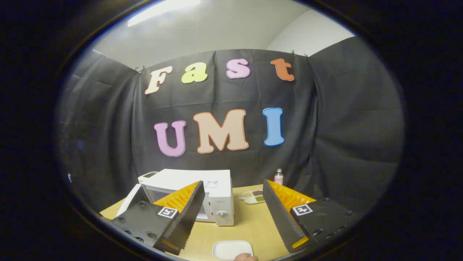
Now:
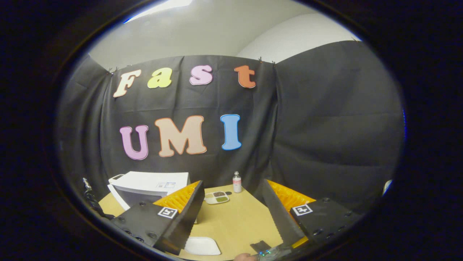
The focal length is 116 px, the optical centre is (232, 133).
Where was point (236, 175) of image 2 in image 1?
[279, 173]
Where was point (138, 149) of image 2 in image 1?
[174, 145]
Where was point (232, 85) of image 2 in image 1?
[271, 78]
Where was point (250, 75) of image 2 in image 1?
[287, 68]
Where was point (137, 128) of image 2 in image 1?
[174, 124]
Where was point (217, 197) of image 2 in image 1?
[256, 196]
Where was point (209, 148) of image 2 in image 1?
[251, 144]
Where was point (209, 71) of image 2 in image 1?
[246, 64]
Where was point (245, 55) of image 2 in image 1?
[276, 48]
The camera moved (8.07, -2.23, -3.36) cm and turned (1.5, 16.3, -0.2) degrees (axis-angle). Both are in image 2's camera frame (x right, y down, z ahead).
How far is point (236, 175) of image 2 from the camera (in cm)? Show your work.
Same point in image 1: (279, 173)
Lens distortion: too large to triangulate
Estimated depth ≈ 79.1 cm
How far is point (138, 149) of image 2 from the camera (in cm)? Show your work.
Same point in image 1: (174, 145)
Lens distortion: too large to triangulate
Estimated depth ≈ 68.3 cm
